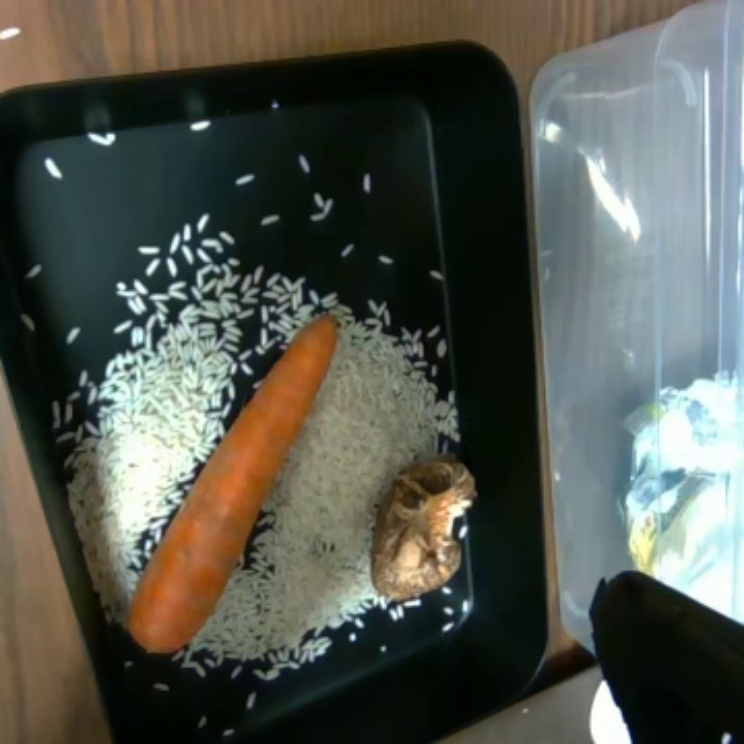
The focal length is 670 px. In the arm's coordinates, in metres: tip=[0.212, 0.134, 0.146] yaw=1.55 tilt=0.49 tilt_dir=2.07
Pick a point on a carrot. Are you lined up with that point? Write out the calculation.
Carrot: at (203, 544)
Spot straight below the gripper: (89, 384)
Gap right in the image ~ 0.031 m
Gap up in the image ~ -0.054 m
Image right, in the arm's axes = (cos(yaw), sin(yaw)) = (cos(1.55), sin(1.55)) = (0.021, 1.000)
Image up, in the arm's axes = (-sin(yaw), cos(yaw)) = (-1.000, 0.021)
Move = gap right * image right + gap up * image up = 0.031 * (0.021, 1.000) + (-0.054) * (-1.000, 0.021) = (0.055, 0.030) m
Target = tip + move = (0.212, 0.134) + (0.055, 0.030) = (0.267, 0.164) m
Length of the move = sqrt(0.055**2 + 0.030**2) = 0.063 m
Lined up (within 0.02 m)? 0.063 >= 0.02, so no
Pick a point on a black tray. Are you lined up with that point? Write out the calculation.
Black tray: at (401, 114)
Spot straight below the gripper: (89, 384)
Gap right in the image ~ 0.122 m
Gap up in the image ~ 0.095 m
Image right, in the arm's axes = (cos(yaw), sin(yaw)) = (cos(1.55), sin(1.55)) = (0.021, 1.000)
Image up, in the arm's axes = (-sin(yaw), cos(yaw)) = (-1.000, 0.021)
Move = gap right * image right + gap up * image up = 0.122 * (0.021, 1.000) + 0.095 * (-1.000, 0.021) = (-0.092, 0.124) m
Target = tip + move = (0.212, 0.134) + (-0.092, 0.124) = (0.120, 0.258) m
Length of the move = sqrt((-0.092)**2 + 0.124**2) = 0.154 m
Lined up (within 0.02 m)? 0.154 >= 0.02, so no
